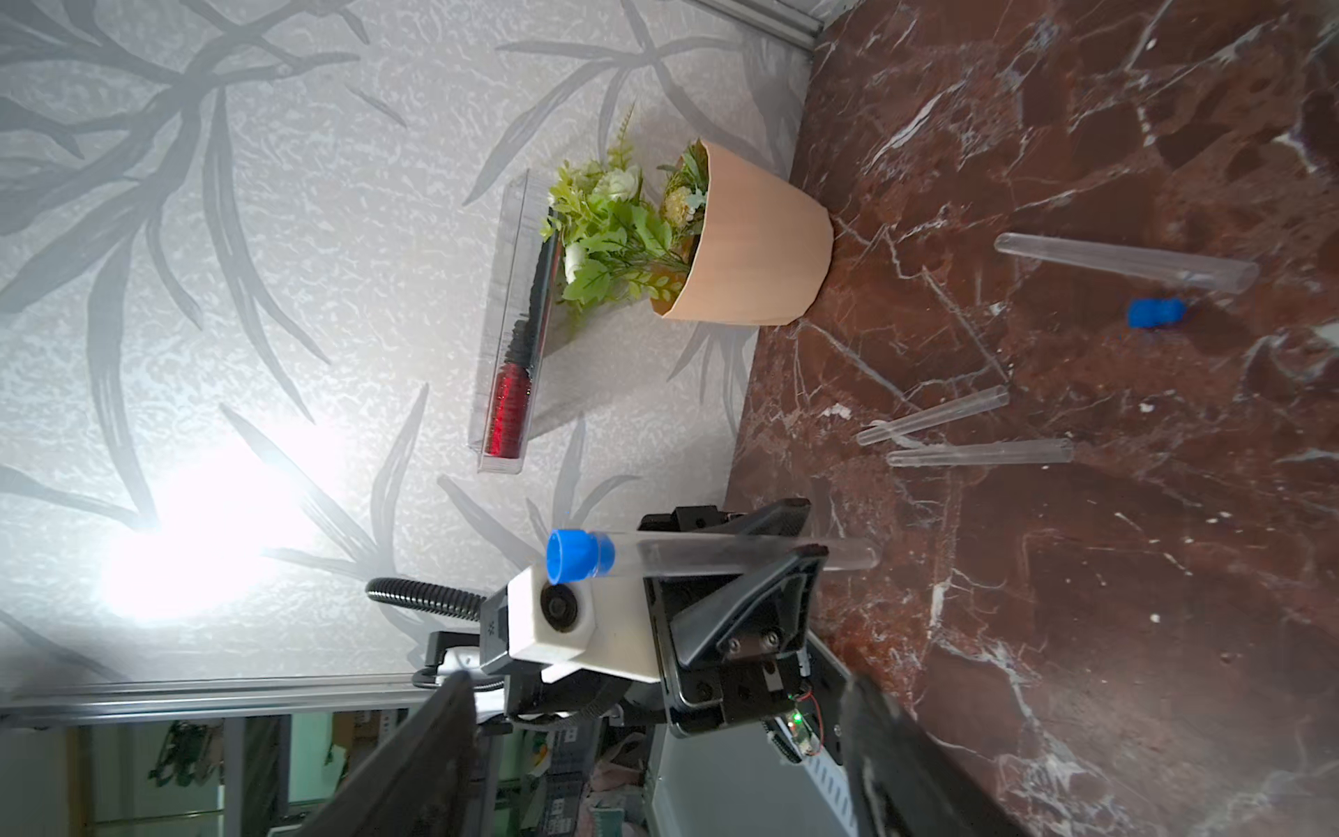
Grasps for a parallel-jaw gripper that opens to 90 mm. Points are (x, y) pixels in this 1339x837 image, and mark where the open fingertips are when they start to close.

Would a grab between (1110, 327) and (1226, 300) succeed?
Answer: Yes

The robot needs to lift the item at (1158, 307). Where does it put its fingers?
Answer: [[1162, 346], [1163, 280]]

